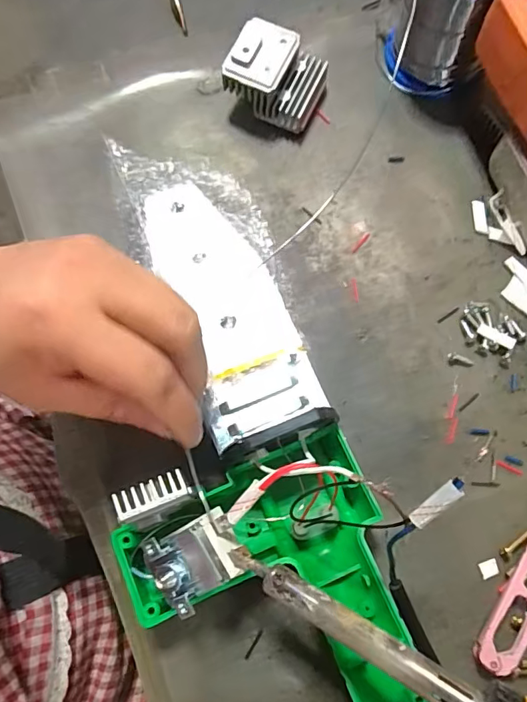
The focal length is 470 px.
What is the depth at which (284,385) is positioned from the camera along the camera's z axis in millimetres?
225

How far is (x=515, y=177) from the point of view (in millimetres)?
273

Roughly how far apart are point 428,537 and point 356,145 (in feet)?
0.772

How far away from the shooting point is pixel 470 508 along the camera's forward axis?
0.231 m

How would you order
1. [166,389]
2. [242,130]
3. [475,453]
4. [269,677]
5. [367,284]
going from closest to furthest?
[166,389] → [269,677] → [475,453] → [367,284] → [242,130]

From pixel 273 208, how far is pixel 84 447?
7.01 inches

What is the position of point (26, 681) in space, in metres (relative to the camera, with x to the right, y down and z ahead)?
(-0.127, 0.178, 0.234)

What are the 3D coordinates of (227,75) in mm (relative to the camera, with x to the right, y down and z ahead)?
(-19, -152, 297)

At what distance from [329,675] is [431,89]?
34.4cm

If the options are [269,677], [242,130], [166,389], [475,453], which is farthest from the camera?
[242,130]

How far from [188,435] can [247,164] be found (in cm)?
18.3

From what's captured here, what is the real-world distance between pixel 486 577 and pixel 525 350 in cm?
12.5

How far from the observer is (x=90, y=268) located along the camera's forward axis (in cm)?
18.2

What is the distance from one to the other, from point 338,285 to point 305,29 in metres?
0.175

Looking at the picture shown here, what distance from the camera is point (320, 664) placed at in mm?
205

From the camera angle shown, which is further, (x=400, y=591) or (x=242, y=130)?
(x=242, y=130)

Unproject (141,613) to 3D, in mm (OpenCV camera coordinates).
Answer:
(-54, 117, 195)

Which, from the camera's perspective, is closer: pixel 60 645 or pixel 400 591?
pixel 400 591

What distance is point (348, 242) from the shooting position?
0.286 m

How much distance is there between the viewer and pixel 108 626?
28.0cm

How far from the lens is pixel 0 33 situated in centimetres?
34.6

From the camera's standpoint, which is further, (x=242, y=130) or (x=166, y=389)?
(x=242, y=130)

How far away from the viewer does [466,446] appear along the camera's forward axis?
24.1cm
